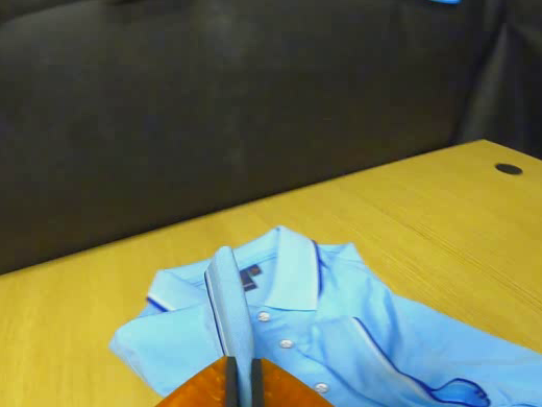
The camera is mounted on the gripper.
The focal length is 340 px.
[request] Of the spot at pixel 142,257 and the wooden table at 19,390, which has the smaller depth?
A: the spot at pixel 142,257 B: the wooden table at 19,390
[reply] B
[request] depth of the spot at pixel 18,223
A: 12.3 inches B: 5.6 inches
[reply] A
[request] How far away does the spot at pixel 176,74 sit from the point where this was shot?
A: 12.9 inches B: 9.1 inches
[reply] A
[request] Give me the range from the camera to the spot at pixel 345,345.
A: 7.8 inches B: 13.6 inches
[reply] A
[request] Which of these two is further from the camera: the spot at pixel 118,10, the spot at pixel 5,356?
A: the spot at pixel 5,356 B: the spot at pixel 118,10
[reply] B
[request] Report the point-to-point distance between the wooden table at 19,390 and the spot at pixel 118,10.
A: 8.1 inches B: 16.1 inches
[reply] B
